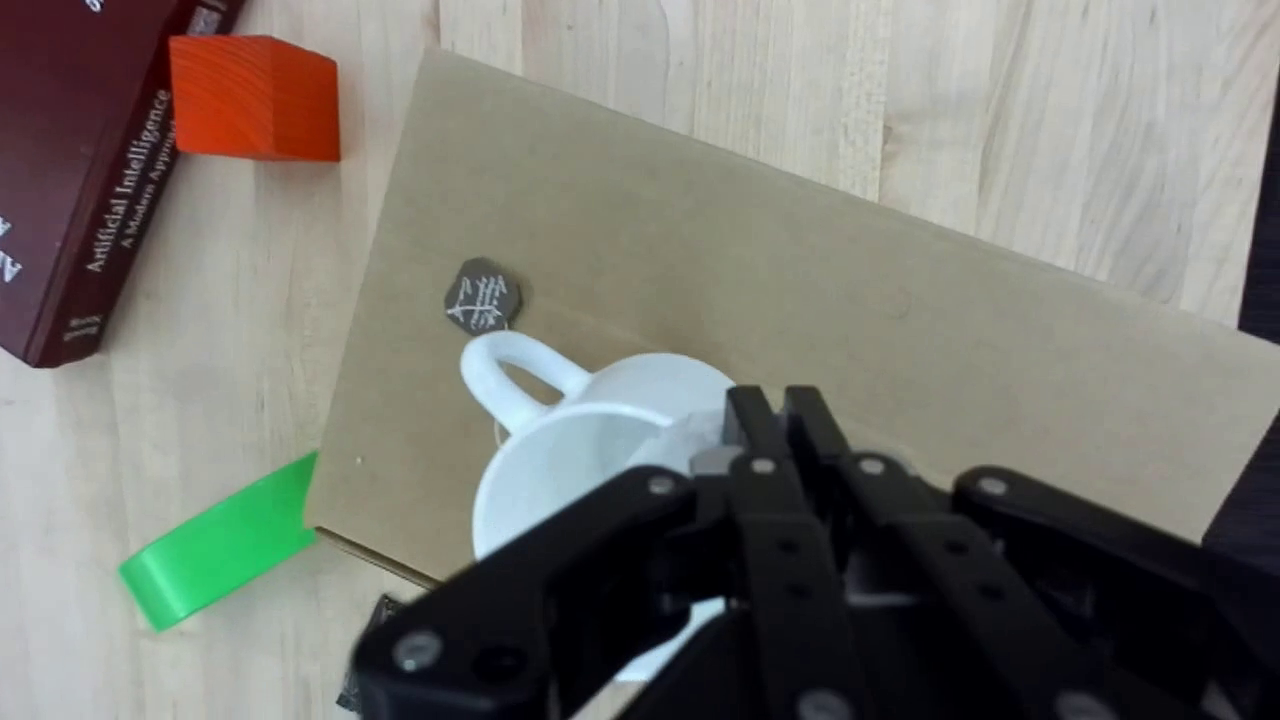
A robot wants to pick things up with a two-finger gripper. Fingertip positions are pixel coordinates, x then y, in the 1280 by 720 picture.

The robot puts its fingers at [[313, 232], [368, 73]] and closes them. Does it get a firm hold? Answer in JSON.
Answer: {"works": false, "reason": "slips"}

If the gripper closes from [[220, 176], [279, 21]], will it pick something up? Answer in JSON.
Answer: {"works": true}

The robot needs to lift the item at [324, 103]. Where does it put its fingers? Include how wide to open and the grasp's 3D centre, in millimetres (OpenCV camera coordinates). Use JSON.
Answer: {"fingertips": [[281, 31], [290, 180]], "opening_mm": 70, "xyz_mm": [-175, -124, 358]}

